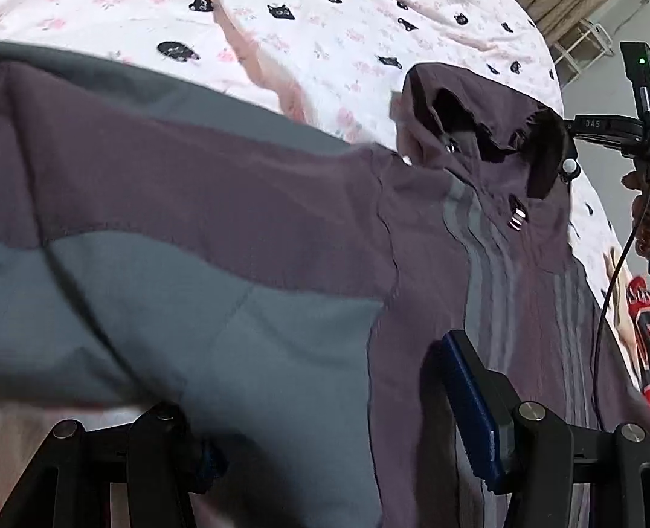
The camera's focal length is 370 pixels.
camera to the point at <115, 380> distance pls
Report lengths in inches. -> 3.6in
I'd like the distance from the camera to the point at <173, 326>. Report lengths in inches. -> 3.8in
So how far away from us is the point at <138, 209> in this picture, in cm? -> 10.6cm
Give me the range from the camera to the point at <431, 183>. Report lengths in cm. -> 20.0cm
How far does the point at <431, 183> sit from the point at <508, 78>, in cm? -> 63.9cm
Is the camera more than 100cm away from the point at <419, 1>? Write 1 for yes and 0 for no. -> 0
